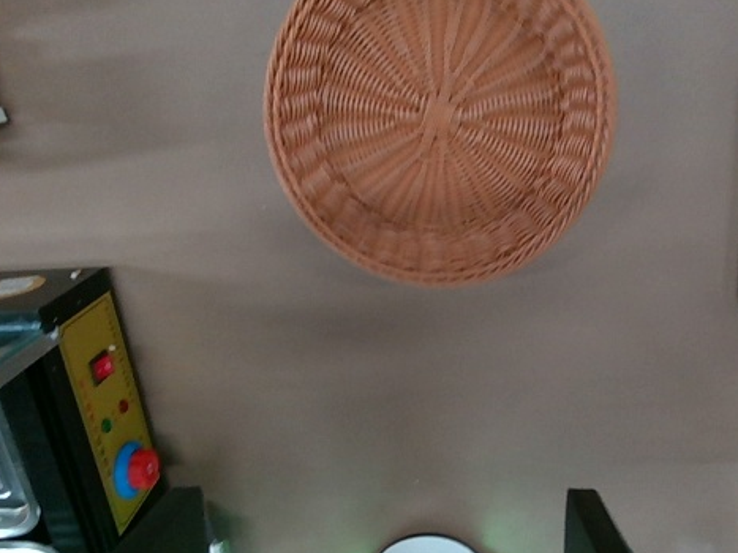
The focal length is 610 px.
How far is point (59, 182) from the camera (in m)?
0.59
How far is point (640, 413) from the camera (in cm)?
67.9
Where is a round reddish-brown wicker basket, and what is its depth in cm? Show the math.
Pixel: (440, 105)
Edges: (269, 135), (612, 71)
Size in the image = sqrt((612 - 269)**2 + (135 - 71)**2) = 349 px
Real size ~ 28.8 cm
Depth = focal length * real size / size in the image = 610 * 28.8 / 349 = 50.3 cm
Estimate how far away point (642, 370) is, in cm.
65.9
